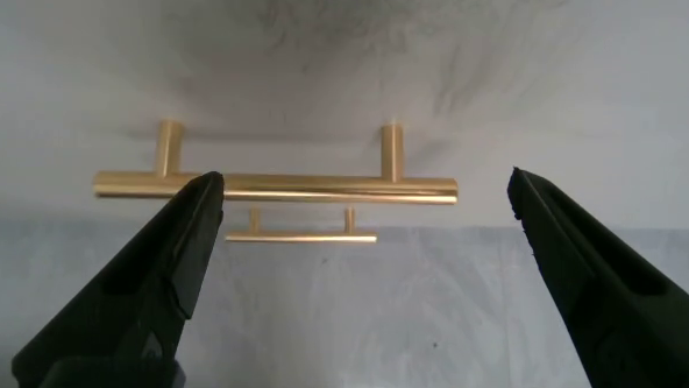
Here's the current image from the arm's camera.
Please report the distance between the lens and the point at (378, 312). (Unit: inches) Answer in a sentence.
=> The distance from the camera to the point at (378, 312) is 21.5 in.
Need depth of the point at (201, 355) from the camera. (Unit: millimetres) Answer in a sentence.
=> The point at (201, 355) sits 532 mm from the camera.
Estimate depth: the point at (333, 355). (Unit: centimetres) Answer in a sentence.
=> The camera sees the point at (333, 355) at a depth of 54.3 cm.
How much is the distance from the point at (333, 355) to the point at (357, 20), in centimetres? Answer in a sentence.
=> As the crow flies, the point at (333, 355) to the point at (357, 20) is 49.9 cm.
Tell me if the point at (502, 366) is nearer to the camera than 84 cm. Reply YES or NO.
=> YES.
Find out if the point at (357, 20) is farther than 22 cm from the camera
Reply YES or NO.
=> NO.
